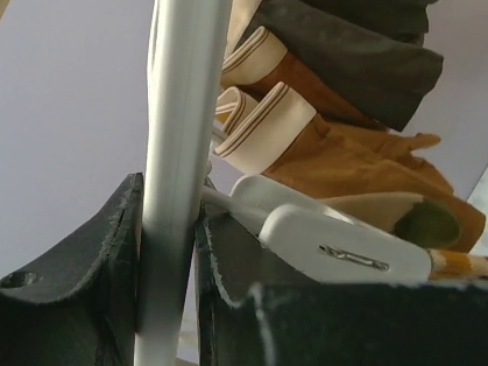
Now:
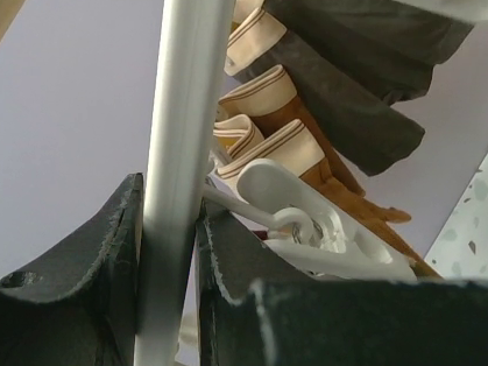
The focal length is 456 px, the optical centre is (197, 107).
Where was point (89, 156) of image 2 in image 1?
[104, 141]
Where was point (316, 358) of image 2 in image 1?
on the gripper
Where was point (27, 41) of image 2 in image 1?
[35, 30]
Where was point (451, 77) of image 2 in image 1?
[475, 40]
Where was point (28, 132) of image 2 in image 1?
[43, 120]
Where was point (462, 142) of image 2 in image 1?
out of view
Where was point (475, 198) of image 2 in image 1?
out of view
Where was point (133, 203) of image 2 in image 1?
on the gripper
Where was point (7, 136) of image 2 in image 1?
[23, 126]
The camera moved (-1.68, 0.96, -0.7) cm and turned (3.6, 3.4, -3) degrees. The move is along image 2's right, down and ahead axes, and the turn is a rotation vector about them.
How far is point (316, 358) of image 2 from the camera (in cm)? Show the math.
Same point in image 1: it moves with the camera, so can't triangulate
Depth ≈ 3.0 cm
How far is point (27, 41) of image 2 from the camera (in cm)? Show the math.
Same point in image 1: (35, 30)
Lens distortion: small
Corrected for the turn = (35, 30) rotated by (-3.6, -3.4, 3) degrees = (9, 49)
Shift in x = 9 − 27 = -18 px
Pixels from centre = 9 − 197 = -188 px
Depth = (focal length × move right − pixels from centre × move ahead) / shift = (456 × (-1.68) − (-188) × (-0.7)) / (-18) = (-766.08 − 131.6) / (-18) = -897.68 / (-18) = 49.9 cm
